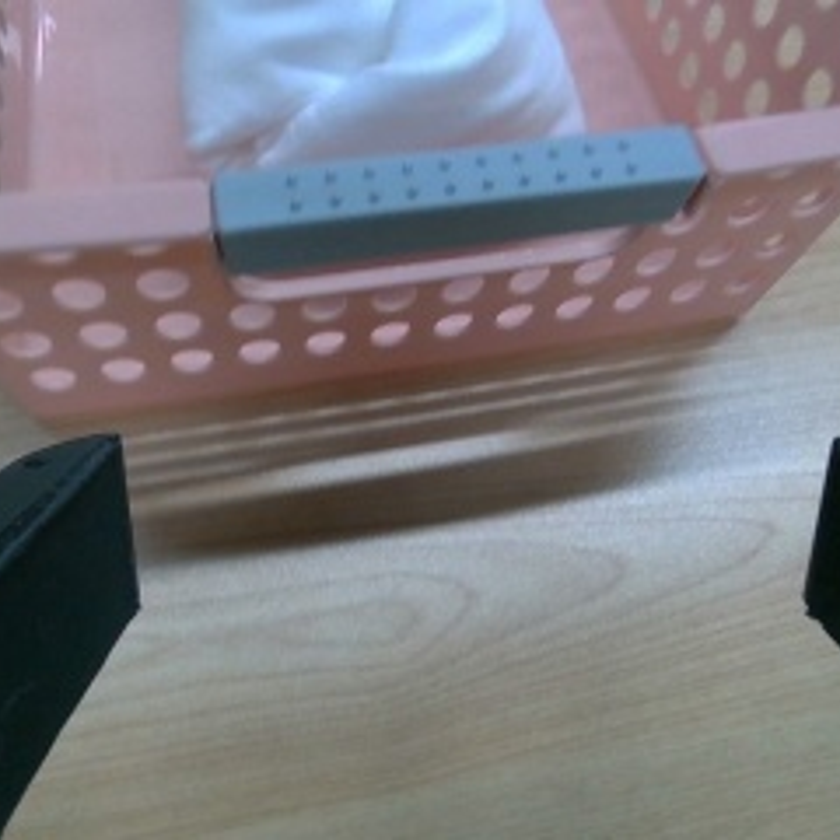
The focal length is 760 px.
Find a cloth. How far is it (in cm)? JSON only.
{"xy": [383, 68], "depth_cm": 16.0}
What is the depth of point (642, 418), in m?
0.197
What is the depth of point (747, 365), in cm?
20.6
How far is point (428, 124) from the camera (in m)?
0.168
